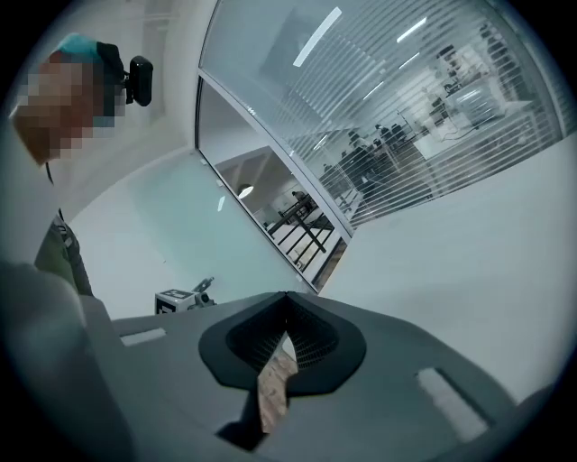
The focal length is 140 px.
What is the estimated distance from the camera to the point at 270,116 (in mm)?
589

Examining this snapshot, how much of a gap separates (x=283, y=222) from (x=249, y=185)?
6.729ft

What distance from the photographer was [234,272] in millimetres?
1200

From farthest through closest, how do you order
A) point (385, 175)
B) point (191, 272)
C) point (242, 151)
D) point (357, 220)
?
point (242, 151) > point (191, 272) > point (357, 220) > point (385, 175)

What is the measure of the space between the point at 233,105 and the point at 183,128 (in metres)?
1.147

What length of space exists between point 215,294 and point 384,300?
1266mm

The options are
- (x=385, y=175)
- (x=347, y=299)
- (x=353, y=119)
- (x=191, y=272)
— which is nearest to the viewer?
(x=347, y=299)

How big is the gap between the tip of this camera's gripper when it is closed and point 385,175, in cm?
57.6

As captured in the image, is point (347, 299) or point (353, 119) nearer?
point (347, 299)

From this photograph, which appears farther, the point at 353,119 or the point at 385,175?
the point at 385,175

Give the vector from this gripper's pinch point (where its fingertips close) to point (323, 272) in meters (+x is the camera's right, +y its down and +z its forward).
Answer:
(0.506, 0.643, 1.782)

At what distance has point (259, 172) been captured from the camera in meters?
3.784

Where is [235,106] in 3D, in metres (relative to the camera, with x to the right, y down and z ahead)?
(-0.320, -0.716, 0.628)

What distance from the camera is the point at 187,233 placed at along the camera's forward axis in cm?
108.4

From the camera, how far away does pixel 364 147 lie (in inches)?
17.55

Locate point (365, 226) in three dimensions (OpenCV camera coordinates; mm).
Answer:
(362, 4, 594)

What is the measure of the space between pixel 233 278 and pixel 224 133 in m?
1.721

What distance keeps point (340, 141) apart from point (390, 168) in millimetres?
228

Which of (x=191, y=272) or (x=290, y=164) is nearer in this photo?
(x=290, y=164)

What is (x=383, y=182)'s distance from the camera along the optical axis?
473 millimetres

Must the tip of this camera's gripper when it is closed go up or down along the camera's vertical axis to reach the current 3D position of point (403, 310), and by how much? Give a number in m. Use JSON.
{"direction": "down", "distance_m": 0.117}

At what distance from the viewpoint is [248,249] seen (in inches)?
52.50

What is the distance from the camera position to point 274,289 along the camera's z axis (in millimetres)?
1339

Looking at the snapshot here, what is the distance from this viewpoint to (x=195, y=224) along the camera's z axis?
3.734ft

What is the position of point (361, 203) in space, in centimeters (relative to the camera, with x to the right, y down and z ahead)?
(34.4, -10.3, 59.1)

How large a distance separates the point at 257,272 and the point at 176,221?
0.924 metres

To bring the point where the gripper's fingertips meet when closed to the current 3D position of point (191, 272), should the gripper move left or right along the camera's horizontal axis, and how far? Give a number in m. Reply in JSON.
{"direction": "left", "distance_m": 0.847}
